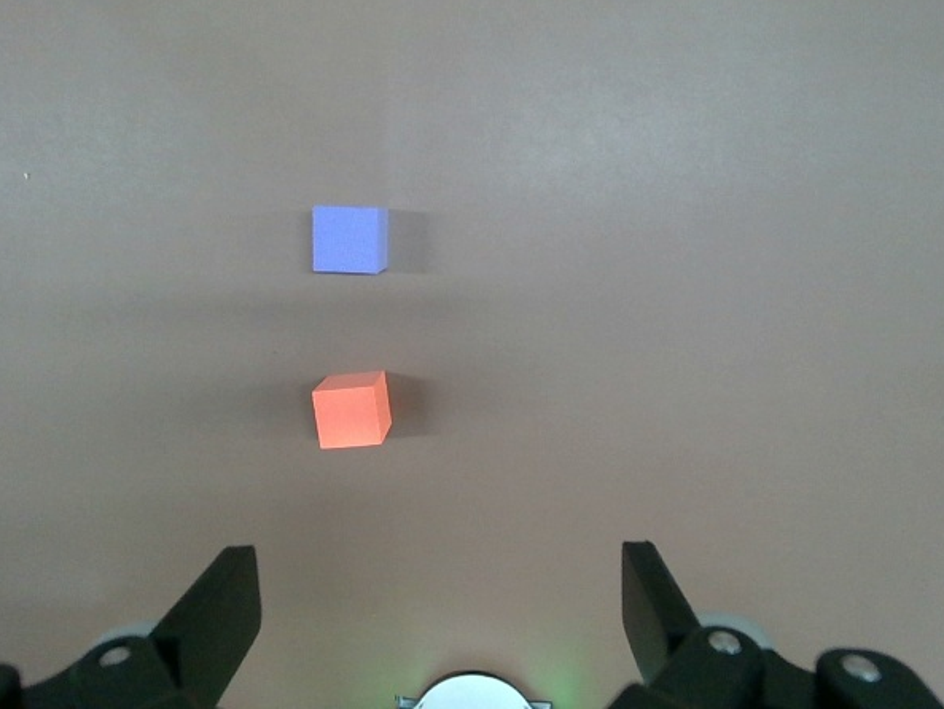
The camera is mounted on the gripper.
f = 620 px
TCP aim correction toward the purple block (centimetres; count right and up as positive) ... -10.6, 9.4
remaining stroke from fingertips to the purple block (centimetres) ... 42.1
